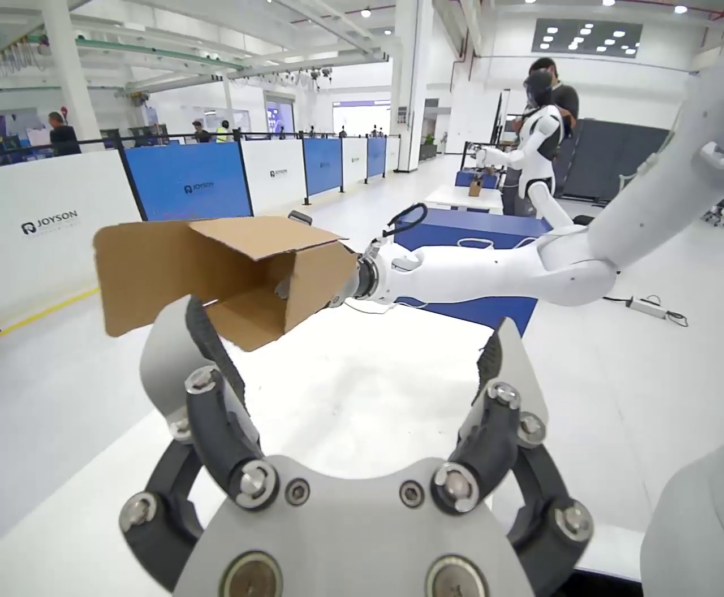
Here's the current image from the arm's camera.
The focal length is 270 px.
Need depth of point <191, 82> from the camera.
I'd say 5235 mm.
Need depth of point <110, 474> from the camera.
I'd say 396 mm.
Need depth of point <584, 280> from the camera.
I'd say 384 mm.
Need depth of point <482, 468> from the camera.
I'd say 66 mm.
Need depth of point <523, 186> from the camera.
I'd say 2046 mm.
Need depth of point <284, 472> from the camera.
I'd say 63 mm.
